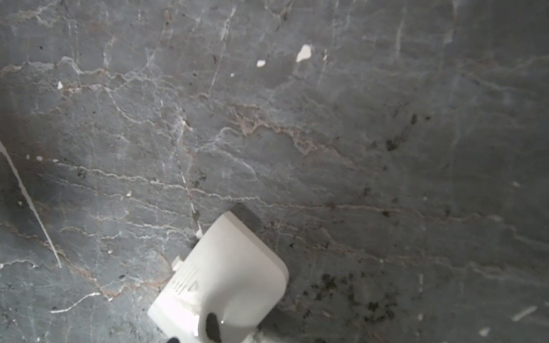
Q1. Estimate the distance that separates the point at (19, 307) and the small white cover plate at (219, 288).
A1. Around 12.0 centimeters

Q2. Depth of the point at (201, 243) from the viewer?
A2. Around 9.8 centimeters

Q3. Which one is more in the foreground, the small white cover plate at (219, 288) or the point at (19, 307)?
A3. The small white cover plate at (219, 288)

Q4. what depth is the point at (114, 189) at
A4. Around 11.7 centimeters

